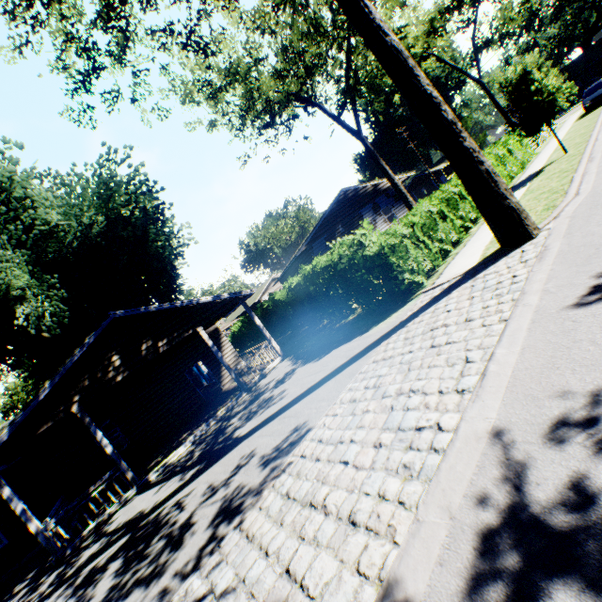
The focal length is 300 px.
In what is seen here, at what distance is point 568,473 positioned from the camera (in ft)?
8.13

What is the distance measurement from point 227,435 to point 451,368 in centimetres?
752

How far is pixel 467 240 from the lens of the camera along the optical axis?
11.7 m

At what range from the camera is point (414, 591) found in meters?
2.44

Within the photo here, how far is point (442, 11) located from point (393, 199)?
21614mm

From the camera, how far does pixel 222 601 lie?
11.8ft

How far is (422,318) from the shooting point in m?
7.59

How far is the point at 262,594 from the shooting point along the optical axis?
3299 mm

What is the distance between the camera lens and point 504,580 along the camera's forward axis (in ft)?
7.02

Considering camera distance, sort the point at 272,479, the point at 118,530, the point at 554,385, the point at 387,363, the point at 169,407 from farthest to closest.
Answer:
the point at 169,407 > the point at 118,530 > the point at 387,363 > the point at 272,479 > the point at 554,385

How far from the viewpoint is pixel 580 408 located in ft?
9.52

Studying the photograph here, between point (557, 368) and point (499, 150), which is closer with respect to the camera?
point (557, 368)

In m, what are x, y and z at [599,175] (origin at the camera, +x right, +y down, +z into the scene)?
(8.69, -3.65, 8.76)

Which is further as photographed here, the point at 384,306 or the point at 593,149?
the point at 593,149

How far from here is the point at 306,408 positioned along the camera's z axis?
24.3 ft

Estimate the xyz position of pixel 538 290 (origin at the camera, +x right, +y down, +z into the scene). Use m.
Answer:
(4.15, -0.19, 5.27)

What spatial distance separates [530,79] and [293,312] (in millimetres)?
15890

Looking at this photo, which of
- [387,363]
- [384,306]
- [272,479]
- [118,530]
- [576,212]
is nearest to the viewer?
[272,479]

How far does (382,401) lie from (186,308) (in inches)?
409

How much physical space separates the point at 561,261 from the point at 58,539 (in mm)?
15104

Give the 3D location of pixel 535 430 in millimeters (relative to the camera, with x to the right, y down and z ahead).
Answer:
(2341, 1290, 3002)

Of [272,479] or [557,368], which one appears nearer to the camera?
[557,368]

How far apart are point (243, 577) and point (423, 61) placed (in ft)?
153
